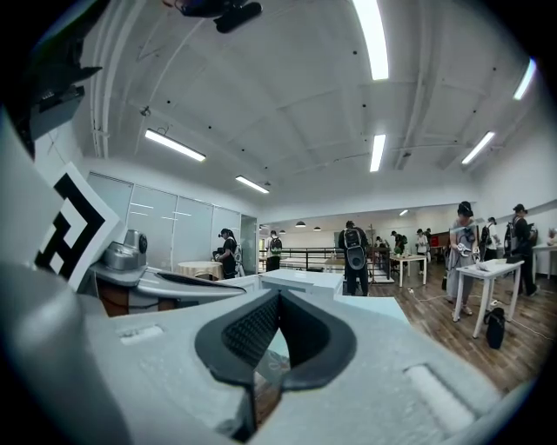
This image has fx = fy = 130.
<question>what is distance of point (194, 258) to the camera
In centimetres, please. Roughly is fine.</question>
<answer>301 cm.</answer>
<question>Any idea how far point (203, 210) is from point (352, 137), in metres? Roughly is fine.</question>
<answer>4.35 m.</answer>
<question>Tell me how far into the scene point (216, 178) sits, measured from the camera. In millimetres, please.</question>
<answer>3826 mm.</answer>
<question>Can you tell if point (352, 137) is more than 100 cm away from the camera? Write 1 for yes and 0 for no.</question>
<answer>1</answer>
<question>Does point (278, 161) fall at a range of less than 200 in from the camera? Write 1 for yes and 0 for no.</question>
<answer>1</answer>
